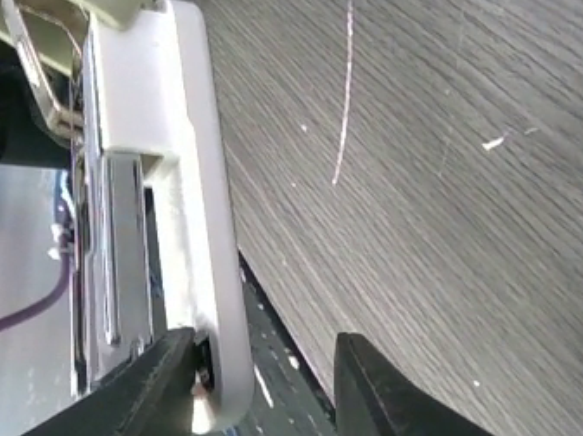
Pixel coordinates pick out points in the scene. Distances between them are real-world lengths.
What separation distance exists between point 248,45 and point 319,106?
0.064 m

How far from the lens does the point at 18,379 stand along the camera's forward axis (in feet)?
1.942

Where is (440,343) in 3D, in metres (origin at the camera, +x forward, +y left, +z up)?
(0.216, -0.047, -0.040)

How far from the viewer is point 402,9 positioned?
0.237 meters

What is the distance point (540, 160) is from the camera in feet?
0.627

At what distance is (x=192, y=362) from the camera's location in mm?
136

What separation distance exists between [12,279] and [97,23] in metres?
0.511

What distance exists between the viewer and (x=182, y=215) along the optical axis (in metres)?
0.151

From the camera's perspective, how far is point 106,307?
0.455 feet

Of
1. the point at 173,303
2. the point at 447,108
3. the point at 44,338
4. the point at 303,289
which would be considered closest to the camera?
the point at 173,303

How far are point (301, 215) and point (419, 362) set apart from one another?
0.270 feet

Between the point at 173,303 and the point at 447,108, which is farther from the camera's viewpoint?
the point at 447,108

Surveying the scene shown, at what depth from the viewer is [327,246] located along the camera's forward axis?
262 millimetres

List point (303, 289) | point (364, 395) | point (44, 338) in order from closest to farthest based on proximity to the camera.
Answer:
point (364, 395) < point (303, 289) < point (44, 338)

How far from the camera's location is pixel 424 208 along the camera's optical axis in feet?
0.737

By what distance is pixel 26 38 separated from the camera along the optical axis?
0.509ft

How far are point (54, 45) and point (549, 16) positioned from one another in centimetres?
13.1

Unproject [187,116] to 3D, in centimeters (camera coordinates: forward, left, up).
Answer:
(15.6, 2.4, 2.3)

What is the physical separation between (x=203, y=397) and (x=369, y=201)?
12.2 cm

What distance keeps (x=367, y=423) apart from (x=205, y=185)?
7.6 centimetres

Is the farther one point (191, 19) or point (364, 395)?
point (191, 19)

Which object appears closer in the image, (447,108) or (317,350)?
(447,108)

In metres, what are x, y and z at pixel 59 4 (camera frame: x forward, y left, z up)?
(0.159, 0.054, 0.049)
